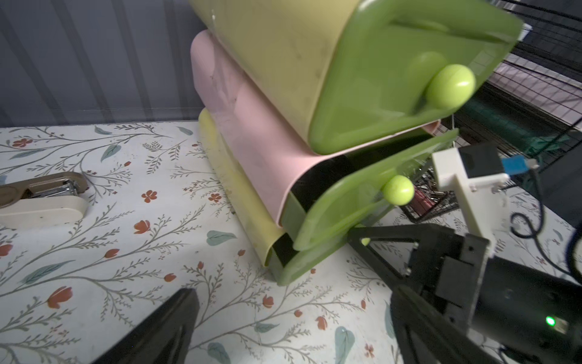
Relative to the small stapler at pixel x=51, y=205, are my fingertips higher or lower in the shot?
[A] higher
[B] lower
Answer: [B] lower
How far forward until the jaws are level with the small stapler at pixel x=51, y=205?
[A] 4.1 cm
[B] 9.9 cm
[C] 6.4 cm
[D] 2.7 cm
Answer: [B] 9.9 cm
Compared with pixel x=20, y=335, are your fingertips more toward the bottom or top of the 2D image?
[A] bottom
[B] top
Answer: [B] top
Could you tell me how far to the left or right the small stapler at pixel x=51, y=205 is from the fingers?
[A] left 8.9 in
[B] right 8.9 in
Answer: [A] left 8.9 in
